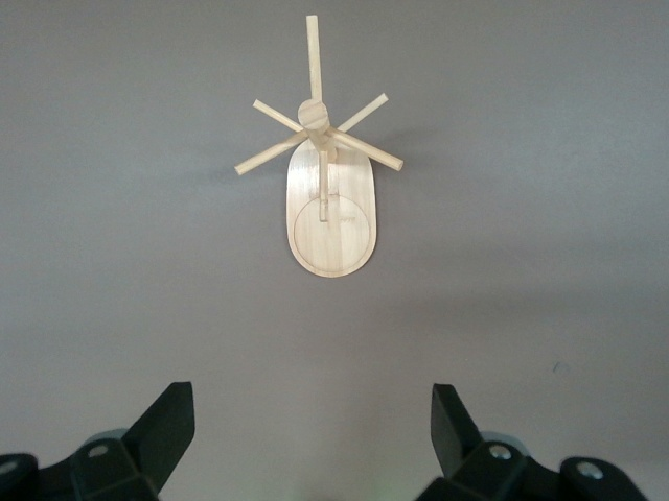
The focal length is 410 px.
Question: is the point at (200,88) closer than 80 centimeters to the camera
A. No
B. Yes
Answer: B

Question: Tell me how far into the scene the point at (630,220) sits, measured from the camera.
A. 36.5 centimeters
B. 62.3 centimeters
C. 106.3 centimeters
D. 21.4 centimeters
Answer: B

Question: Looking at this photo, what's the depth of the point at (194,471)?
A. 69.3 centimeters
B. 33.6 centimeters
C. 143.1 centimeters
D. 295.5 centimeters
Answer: A

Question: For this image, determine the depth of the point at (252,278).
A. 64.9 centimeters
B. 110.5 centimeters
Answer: A

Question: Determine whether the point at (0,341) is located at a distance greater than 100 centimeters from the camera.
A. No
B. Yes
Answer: A

